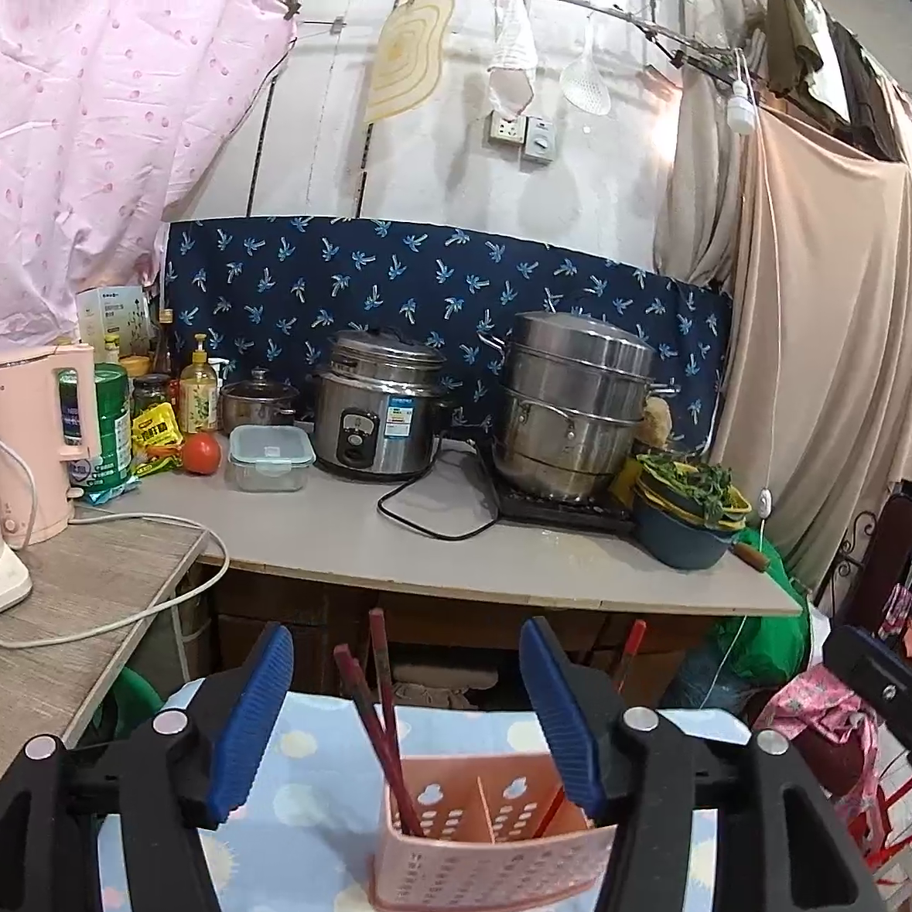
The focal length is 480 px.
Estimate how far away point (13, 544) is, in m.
0.46
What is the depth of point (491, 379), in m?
1.11
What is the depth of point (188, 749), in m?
0.07
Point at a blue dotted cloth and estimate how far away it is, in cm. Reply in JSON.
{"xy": [295, 875], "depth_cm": 27.4}
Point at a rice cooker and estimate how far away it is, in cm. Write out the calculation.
Pixel: (384, 415)
Edge pixels: (373, 479), (390, 337)
Size in the image = sqrt((390 - 373)**2 + (479 - 337)**2) = 143 px
Real size ~ 26.4 cm
Depth = focal length * real size / size in the image = 480 * 26.4 / 143 = 88.6 cm
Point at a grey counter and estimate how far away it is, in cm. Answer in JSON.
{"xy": [403, 534], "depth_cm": 73.3}
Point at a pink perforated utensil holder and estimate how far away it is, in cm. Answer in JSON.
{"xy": [484, 848], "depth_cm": 19.8}
